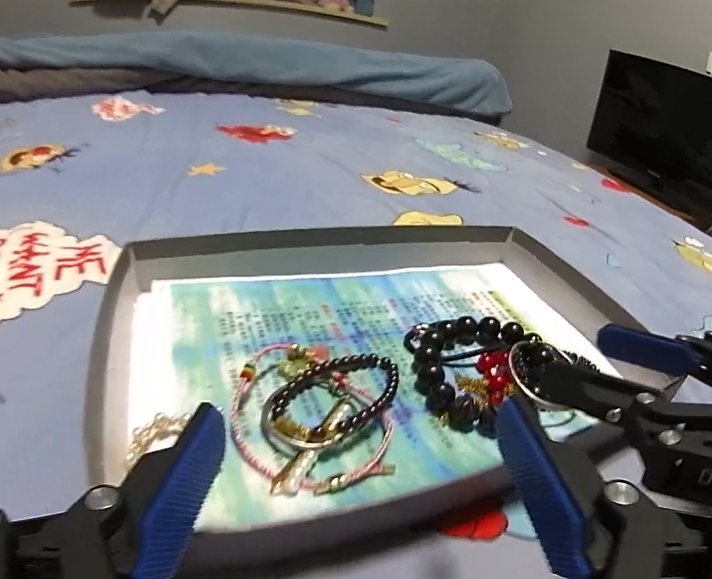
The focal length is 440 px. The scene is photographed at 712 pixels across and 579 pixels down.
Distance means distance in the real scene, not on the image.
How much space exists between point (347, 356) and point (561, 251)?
0.29 m

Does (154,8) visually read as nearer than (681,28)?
No

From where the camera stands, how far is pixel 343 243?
0.975 feet

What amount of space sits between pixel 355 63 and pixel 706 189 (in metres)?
1.19

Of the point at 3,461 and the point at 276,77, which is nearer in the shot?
the point at 3,461

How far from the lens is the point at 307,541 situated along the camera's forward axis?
0.13 metres

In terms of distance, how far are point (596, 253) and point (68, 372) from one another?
0.48 m

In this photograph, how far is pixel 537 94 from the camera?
197.3 centimetres

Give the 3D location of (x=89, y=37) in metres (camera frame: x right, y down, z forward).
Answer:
(-0.648, -0.610, 0.797)

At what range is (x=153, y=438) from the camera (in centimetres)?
16.0

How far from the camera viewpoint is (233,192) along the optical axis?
1.395 feet

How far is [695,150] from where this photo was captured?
3.633ft

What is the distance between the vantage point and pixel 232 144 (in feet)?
1.89

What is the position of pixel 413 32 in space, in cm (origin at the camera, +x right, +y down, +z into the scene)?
(30.9, -141.0, 212.0)

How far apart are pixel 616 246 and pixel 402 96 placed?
2.594 ft

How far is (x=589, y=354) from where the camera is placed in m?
0.26

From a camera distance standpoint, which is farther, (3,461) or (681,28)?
(681,28)

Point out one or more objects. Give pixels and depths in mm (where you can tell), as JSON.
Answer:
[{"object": "rolled blue blanket", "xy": [220, 57], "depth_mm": 924}, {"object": "small dark bead bracelet", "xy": [363, 365]}, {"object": "shallow grey tray", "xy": [320, 239], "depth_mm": 290}, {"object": "blue cartoon-print bedsheet", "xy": [5, 179], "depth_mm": 375}, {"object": "dark screen", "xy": [679, 128], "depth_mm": 1152}]
